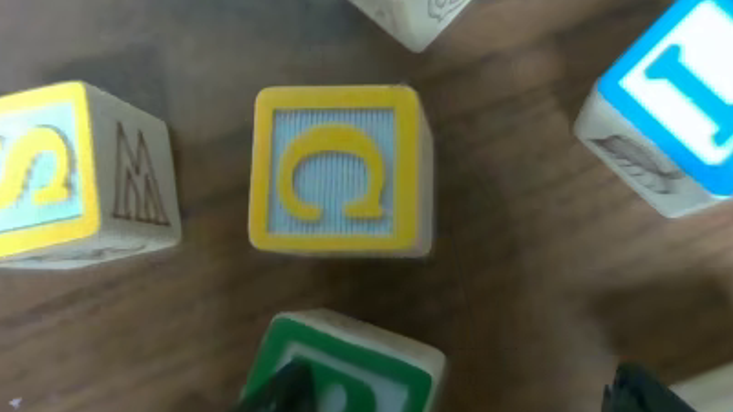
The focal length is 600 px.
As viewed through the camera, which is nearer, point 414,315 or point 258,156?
point 258,156

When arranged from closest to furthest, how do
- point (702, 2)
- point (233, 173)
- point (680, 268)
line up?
point (702, 2)
point (680, 268)
point (233, 173)

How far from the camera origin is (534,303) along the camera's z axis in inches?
4.92

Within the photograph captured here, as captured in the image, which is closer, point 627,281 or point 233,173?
point 627,281

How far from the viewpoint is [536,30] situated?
0.13 m

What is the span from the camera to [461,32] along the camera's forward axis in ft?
0.45

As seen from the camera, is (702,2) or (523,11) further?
(523,11)

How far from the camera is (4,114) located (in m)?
0.12

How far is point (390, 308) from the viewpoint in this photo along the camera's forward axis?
0.13 metres

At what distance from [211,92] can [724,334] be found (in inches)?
5.03

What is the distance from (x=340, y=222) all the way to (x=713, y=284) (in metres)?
0.08

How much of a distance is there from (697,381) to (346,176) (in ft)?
0.27

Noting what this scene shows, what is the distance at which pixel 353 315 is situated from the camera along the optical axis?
0.13 meters

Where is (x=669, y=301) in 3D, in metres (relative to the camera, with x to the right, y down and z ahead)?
(0.065, 0.021, 0.119)

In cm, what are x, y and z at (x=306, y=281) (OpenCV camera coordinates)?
(-1.3, 1.7, 13.6)

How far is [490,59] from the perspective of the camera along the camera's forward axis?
0.14 meters

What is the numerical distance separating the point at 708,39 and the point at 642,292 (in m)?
0.05

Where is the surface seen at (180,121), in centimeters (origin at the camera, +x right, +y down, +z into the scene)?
(-4.3, -2.0, 14.7)

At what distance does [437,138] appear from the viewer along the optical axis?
134 millimetres

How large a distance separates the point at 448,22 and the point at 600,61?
3.6cm

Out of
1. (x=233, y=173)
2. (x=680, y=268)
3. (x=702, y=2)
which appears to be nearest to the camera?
(x=702, y=2)

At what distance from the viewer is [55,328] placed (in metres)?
0.14

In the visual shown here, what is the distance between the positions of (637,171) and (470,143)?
0.04 meters
